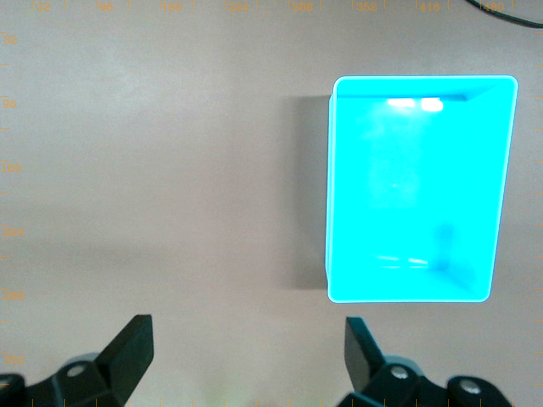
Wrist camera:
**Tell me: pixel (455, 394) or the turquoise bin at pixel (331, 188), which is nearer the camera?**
pixel (455, 394)

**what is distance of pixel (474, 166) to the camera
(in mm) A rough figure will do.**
~509 mm

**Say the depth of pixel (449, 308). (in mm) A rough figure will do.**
~592 mm

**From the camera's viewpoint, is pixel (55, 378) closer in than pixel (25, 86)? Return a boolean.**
true

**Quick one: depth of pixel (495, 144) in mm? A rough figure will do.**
~462 mm

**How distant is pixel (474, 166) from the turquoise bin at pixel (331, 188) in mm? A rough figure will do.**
~236 mm

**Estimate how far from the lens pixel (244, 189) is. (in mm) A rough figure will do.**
~561 mm

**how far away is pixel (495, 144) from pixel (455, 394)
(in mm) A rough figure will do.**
~474 mm

